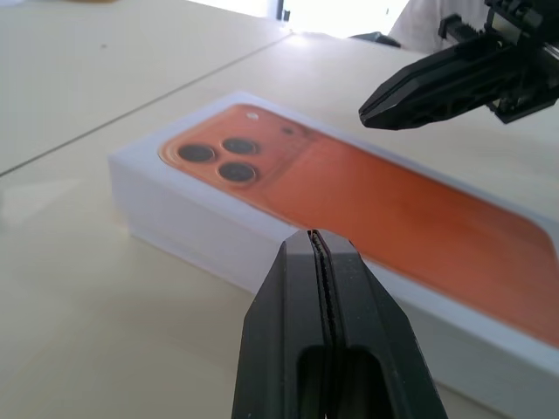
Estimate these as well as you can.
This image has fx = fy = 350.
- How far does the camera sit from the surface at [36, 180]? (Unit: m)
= 0.179
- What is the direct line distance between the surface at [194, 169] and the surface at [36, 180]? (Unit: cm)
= 10.9
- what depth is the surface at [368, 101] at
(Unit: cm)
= 18.8
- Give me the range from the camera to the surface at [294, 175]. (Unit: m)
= 0.140
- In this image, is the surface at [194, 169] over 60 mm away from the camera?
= Yes.
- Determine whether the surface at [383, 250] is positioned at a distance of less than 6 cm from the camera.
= No.
